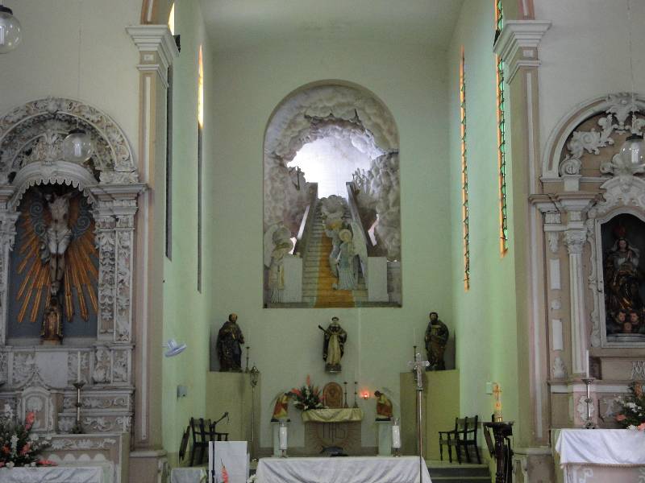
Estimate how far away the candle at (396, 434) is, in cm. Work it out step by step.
Edge pixels: (395, 423), (396, 449)
Physical size ≈ 29.1 cm
Size in the image = sqrt((396 - 395)^2 + (449 - 423)^2) = 26 px
Focal length ≈ 1030 px
Depth = focal length * physical size / size in the image = 1030 * 29.1 / 26 = 1152.8 cm
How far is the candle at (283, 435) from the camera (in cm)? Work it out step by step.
Edge pixels: (283, 421), (282, 454)
Physical size ≈ 37.5 cm
Size in the image = sqrt((283 - 282)^2 + (454 - 421)^2) = 33 px
Depth = focal length * physical size / size in the image = 1030 * 37.5 / 33 = 1170.5 cm
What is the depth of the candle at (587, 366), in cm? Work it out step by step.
Edge pixels: (586, 349), (587, 378)
Physical size ≈ 35.7 cm
Size in the image = sqrt((587 - 586)^2 + (378 - 349)^2) = 29 px
Depth = focal length * physical size / size in the image = 1030 * 35.7 / 29 = 1268.0 cm
